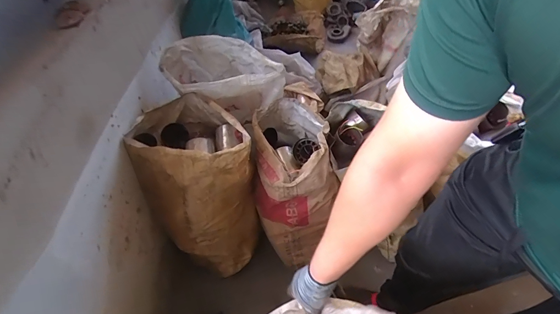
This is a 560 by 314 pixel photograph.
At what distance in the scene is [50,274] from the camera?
26.37 inches

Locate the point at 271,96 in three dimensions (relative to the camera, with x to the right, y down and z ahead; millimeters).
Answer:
(-30, -212, 1088)

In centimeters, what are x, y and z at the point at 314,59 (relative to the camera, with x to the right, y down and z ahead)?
(26.0, -72.8, 230.5)

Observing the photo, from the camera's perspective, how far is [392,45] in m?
1.671

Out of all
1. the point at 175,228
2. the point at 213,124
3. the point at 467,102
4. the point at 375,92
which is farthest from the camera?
the point at 375,92

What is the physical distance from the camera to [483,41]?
24.3 cm

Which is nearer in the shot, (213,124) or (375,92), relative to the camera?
(213,124)

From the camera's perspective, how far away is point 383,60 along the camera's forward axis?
5.701 ft

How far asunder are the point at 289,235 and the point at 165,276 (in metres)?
0.461

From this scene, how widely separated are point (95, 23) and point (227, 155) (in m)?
0.515

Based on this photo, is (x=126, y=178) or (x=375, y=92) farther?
(x=375, y=92)

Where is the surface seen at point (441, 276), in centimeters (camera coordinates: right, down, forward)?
(38.1, 28.3, 73.0)

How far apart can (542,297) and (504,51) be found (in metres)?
1.158

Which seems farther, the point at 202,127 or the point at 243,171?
the point at 202,127

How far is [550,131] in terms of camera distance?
252 mm

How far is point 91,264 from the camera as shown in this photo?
77.4 cm

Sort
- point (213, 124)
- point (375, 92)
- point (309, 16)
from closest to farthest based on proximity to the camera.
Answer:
point (213, 124)
point (375, 92)
point (309, 16)

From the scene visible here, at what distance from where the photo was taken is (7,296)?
59.2 centimetres

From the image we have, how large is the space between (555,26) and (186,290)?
3.948ft

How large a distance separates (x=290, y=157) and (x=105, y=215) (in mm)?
574

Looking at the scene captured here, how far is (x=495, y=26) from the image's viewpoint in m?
0.228

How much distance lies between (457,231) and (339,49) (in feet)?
6.173

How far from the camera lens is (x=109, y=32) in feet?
3.043
